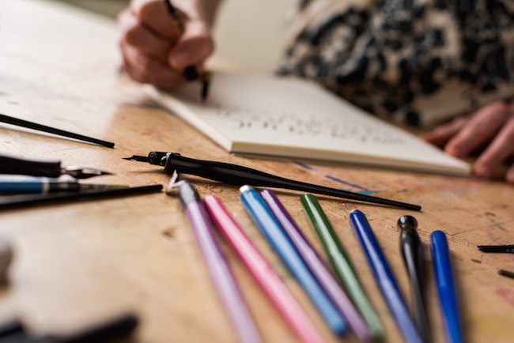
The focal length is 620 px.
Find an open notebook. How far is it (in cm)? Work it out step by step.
Pixel: (299, 125)
Opposite edges: (145, 89), (470, 167)
Apparent size = sqrt((470 - 145)^2 + (167 - 89)^2) = 334 px
True size: about 25.7 cm
Distance = focal length * true size / apparent size = 620 * 25.7 / 334 = 47.7 cm
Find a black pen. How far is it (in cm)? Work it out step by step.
Pixel: (251, 177)
Opposite edges: (125, 158), (419, 208)
Apparent size = sqrt((419 - 125)^2 + (208 - 158)^2) = 298 px
True size: about 16.0 cm
Distance = focal length * true size / apparent size = 620 * 16.0 / 298 = 33.3 cm
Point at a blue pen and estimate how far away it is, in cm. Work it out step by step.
Pixel: (291, 256)
Opposite edges: (242, 186), (343, 332)
Apparent size = sqrt((343 - 242)^2 + (332 - 186)^2) = 178 px
True size: about 7.5 cm
Distance = focal length * true size / apparent size = 620 * 7.5 / 178 = 26.1 cm
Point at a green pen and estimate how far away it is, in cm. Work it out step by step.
Pixel: (340, 261)
Opposite edges: (305, 195), (379, 337)
Apparent size = sqrt((379 - 305)^2 + (337 - 195)^2) = 160 px
True size: about 6.9 cm
Distance = focal length * true size / apparent size = 620 * 6.9 / 160 = 26.7 cm
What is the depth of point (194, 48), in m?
0.494
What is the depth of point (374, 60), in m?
0.681
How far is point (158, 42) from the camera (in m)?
0.496
